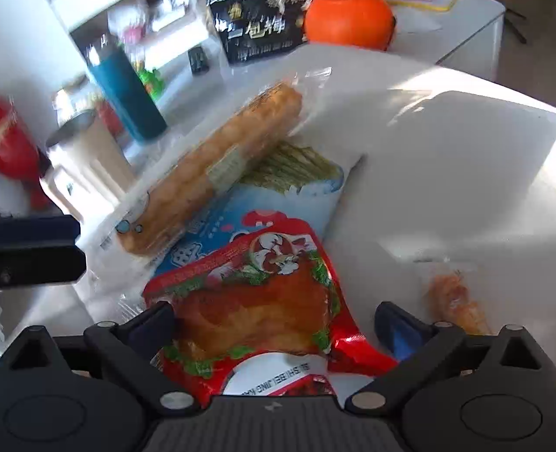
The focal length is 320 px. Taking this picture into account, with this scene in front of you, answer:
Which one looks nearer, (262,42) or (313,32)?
(313,32)

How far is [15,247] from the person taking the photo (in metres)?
0.11

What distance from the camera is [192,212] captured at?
19.0 cm

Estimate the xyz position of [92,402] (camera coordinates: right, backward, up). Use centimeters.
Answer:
(-3.6, -4.9, -3.5)

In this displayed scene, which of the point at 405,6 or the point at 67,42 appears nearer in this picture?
the point at 405,6

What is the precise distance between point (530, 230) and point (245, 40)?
59.4 centimetres

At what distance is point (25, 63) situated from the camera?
3.136ft

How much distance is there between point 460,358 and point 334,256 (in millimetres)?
116

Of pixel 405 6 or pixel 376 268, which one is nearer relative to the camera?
pixel 376 268

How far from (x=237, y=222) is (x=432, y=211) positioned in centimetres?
12.1

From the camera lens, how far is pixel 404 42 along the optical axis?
532mm

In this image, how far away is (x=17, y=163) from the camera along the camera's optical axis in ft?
3.02

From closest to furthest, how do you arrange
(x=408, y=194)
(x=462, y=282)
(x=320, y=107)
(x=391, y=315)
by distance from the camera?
(x=391, y=315), (x=462, y=282), (x=408, y=194), (x=320, y=107)

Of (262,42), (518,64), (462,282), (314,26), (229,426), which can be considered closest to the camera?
(229,426)

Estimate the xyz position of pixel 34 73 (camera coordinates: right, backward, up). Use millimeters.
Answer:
(-1067, -1010, 677)

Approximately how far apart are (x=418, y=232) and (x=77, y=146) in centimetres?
38.7

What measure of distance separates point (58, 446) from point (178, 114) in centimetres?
59.2

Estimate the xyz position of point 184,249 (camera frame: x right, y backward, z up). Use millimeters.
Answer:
(-56, -188, -14)

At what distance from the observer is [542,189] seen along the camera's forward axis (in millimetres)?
171

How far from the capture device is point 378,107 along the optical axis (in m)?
0.25

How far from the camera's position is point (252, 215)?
0.20 metres

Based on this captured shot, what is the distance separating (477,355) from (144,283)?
0.648 ft

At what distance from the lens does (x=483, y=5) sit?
0.60 meters
